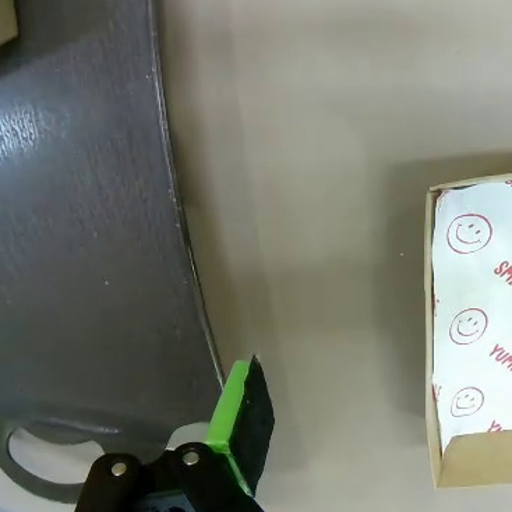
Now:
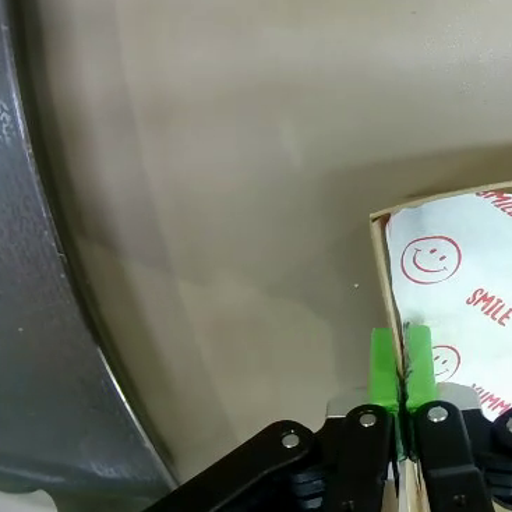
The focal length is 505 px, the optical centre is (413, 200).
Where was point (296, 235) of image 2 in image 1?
[359, 211]
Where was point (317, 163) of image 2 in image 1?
[380, 157]
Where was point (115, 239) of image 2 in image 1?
[210, 208]
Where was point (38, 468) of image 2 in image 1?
[93, 417]
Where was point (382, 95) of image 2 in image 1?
[432, 108]
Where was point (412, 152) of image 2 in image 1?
[451, 152]
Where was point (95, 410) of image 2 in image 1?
[165, 358]
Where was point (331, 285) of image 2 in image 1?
[382, 253]
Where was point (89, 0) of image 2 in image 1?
[209, 19]
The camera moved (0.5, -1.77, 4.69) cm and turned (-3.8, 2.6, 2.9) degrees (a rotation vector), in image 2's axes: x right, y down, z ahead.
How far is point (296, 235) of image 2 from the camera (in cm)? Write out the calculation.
Match in image 1: (359, 211)
Lens distortion: small
With the camera's turn undone = (359, 211) rotated by (3.8, -2.6, -2.9) degrees = (335, 181)
Disparity in y = 181 - 235 = -54 px
Pixels from centre = 181 - 200 = -19 px
Depth = (focal length × move down - pixels from centre × move ahead) / disparity = (505 × (-1.77) - (-19) × 4.69) / (-54) = (-893.85 - (-89.11)) / (-54) = -804.74 / (-54) = 14.9 cm
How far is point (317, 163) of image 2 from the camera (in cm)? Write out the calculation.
Match in image 1: (380, 157)
Lens distortion: small
With the camera's turn undone = (380, 157) rotated by (3.8, -2.6, -2.9) degrees = (354, 125)
Disparity in y = 125 - 163 = -38 px
Pixels from centre = 125 - 200 = -75 px
Depth = (focal length × move down - pixels from centre × move ahead) / disparity = (505 × (-1.77) - (-75) × 4.69) / (-38) = (-893.85 - (-351.75)) / (-38) = -542.1 / (-38) = 14.3 cm
